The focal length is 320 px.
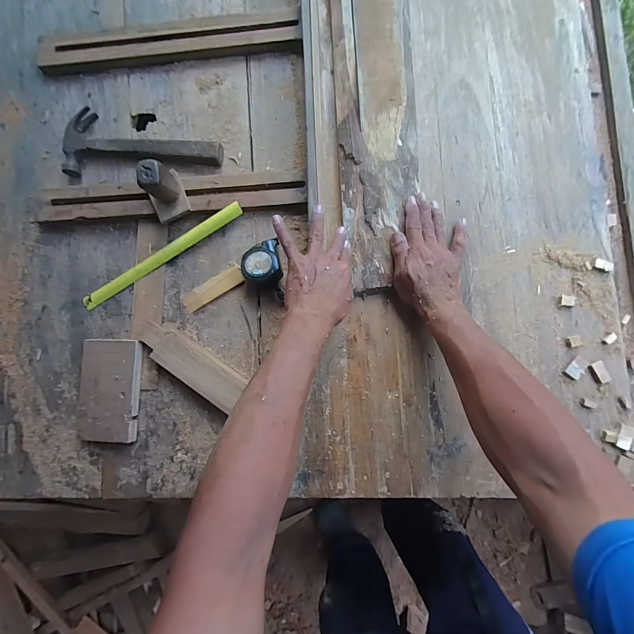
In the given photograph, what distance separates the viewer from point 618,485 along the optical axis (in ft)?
0.807

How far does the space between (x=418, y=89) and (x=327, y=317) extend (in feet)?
1.372

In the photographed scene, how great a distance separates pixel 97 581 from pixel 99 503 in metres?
0.291

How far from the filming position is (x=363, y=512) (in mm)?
1155

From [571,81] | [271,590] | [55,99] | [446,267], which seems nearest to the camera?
[446,267]

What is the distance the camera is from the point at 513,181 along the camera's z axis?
0.492 metres

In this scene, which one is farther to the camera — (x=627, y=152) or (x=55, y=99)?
(x=55, y=99)

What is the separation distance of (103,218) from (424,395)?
22.73 inches

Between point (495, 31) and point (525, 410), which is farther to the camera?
point (495, 31)

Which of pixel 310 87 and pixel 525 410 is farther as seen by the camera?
pixel 310 87

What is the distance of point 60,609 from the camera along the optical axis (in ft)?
3.626

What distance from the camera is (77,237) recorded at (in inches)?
21.14

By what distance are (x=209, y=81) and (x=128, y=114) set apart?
0.491ft

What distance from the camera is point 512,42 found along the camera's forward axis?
0.516 meters

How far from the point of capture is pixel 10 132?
56.0cm

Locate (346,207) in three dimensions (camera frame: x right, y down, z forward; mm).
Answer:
(45, -164, 483)

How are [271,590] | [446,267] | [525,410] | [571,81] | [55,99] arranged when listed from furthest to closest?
[271,590]
[55,99]
[571,81]
[446,267]
[525,410]

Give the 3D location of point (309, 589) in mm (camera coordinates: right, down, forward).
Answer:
(-28, 978, 1157)

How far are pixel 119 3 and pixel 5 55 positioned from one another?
0.732 feet

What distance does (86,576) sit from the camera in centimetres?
113.9

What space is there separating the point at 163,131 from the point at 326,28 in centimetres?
32.0

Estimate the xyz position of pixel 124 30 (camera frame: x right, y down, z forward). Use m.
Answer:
(-0.323, -0.482, 0.543)

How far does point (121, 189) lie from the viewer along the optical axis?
52.3 centimetres
